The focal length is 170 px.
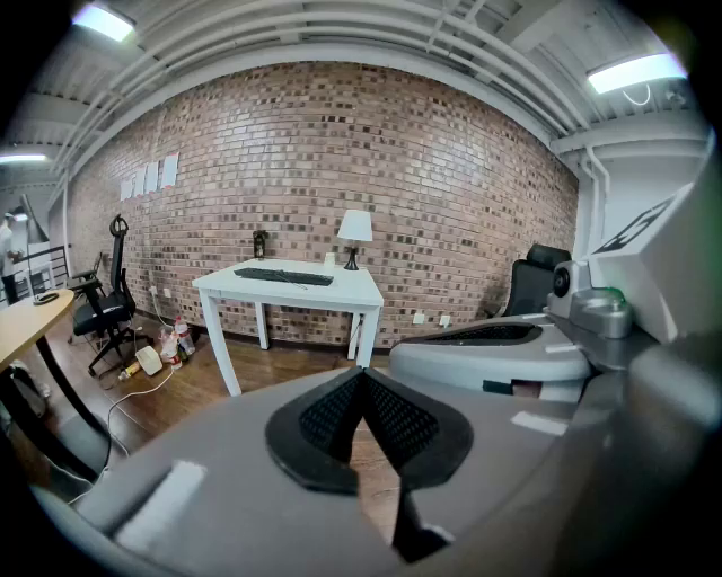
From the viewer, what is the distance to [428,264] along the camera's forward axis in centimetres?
124.1

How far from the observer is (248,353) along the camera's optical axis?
1234mm

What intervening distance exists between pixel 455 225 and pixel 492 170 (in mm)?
636

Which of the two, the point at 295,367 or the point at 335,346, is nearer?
the point at 295,367

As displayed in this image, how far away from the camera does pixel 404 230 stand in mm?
1156

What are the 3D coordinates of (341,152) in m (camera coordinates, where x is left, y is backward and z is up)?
(0.123, -0.969, 0.895)

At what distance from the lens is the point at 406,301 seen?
132.0 centimetres

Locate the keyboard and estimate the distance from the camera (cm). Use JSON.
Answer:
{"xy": [283, 276], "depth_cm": 70.9}

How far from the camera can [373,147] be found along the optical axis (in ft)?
3.18

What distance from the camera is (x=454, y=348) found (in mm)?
69

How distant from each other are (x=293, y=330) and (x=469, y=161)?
1.97m

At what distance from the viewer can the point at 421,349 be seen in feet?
0.25

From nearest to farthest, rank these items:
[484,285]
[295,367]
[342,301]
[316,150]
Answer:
1. [342,301]
2. [316,150]
3. [295,367]
4. [484,285]

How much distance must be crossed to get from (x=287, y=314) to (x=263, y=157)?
1190 millimetres

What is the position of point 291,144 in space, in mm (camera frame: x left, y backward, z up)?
(465, -921, 966)

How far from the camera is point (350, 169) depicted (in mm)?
1009

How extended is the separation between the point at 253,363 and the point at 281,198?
1254 mm

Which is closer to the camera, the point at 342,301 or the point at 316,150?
the point at 342,301
